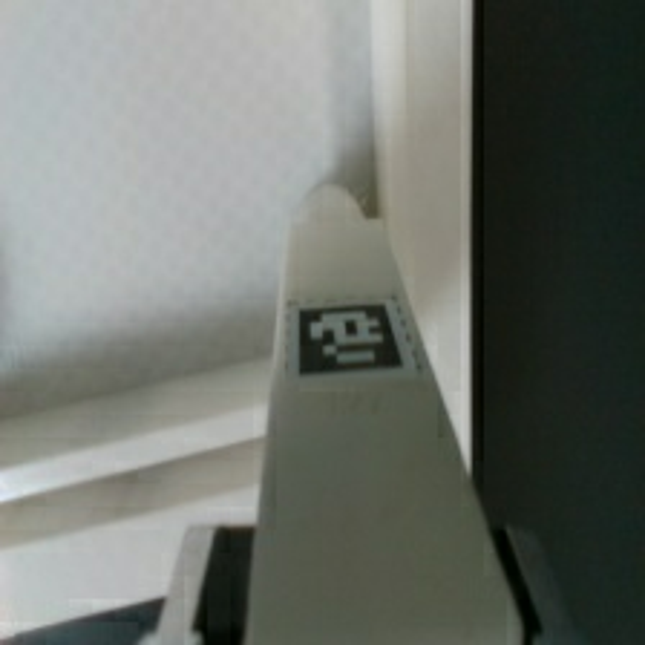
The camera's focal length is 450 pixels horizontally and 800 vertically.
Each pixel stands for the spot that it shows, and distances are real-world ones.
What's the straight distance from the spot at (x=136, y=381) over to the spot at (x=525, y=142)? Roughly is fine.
0.16 metres
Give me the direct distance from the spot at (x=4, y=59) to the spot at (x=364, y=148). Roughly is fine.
0.13 metres
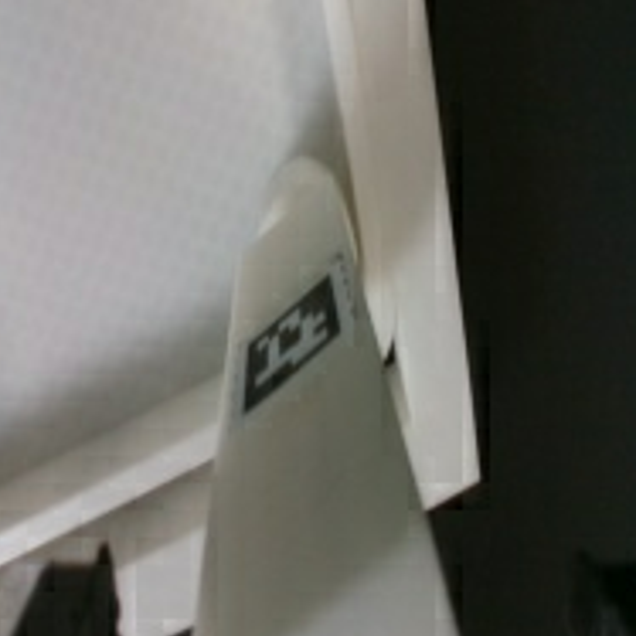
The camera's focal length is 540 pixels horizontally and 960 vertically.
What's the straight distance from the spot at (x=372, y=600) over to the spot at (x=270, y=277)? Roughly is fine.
0.08 metres
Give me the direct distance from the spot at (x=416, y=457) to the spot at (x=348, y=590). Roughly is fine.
0.13 metres
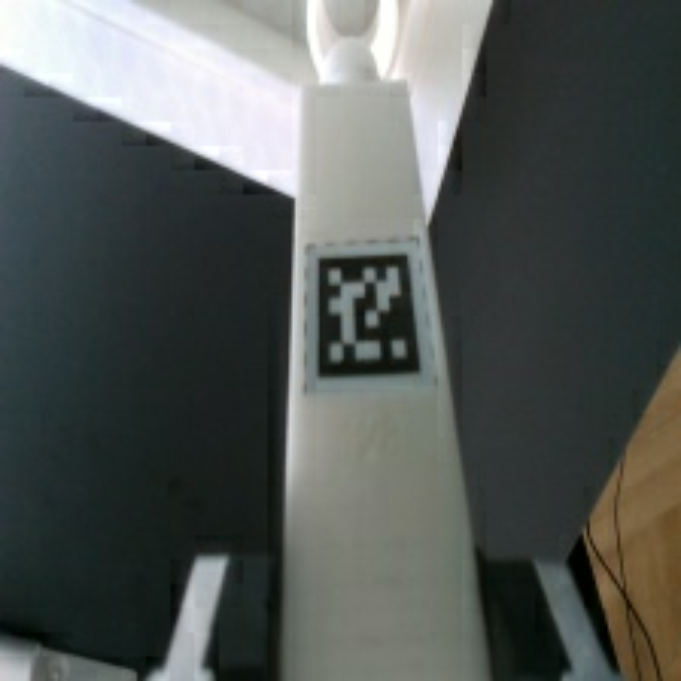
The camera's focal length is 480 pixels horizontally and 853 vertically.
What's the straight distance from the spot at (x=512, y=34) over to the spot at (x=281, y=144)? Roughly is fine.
0.10 metres
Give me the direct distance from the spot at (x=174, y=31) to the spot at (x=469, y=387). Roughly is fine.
0.19 metres
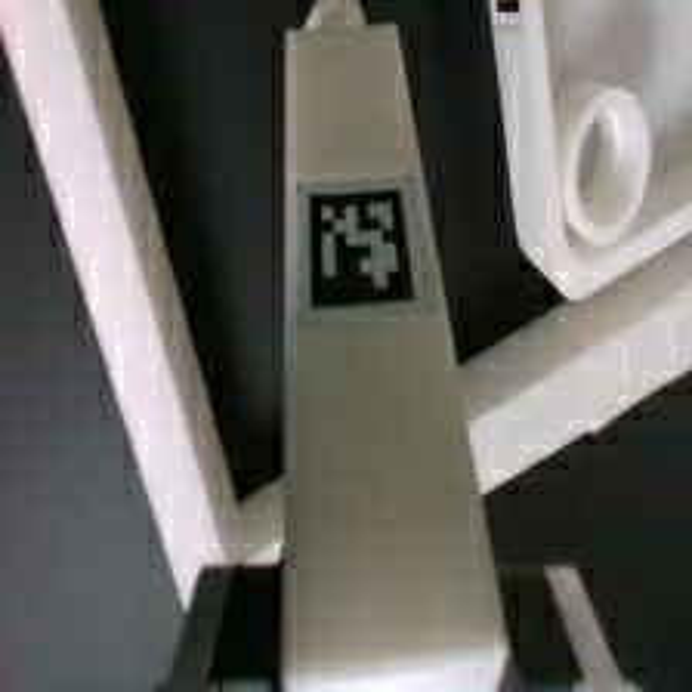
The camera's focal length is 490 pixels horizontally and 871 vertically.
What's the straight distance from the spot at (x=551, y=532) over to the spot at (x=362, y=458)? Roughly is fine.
0.20 metres
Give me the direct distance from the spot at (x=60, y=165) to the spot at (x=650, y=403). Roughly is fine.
0.26 metres
